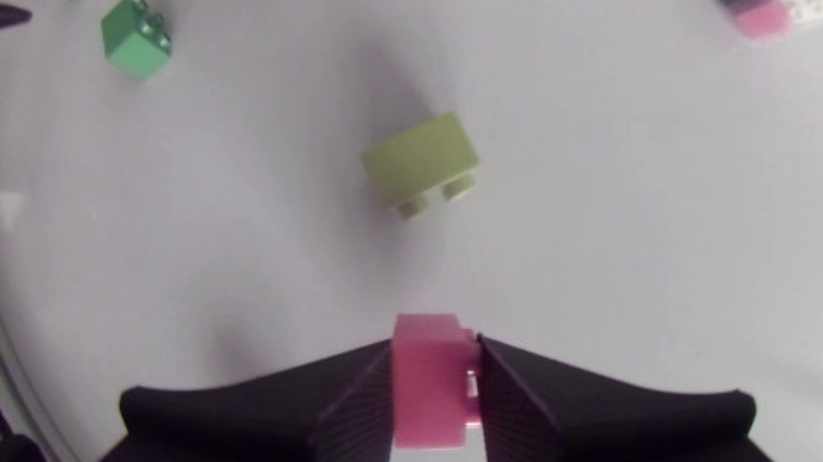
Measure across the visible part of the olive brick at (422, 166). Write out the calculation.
Real size ~ 3.1 cm
Edges: (374, 189), (470, 144)
Size in the image = sqrt((470 - 374)**2 + (189 - 144)**2) = 106 px
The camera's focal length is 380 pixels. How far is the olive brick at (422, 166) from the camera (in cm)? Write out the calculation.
Depth = focal length * real size / size in the image = 380 * 3.1 / 106 = 11.1 cm
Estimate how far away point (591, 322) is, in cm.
14.5
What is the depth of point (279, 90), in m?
0.14
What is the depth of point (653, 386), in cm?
14.8
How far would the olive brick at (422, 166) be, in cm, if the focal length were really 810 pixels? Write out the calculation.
Depth = focal length * real size / size in the image = 810 * 3.1 / 106 = 23.7 cm
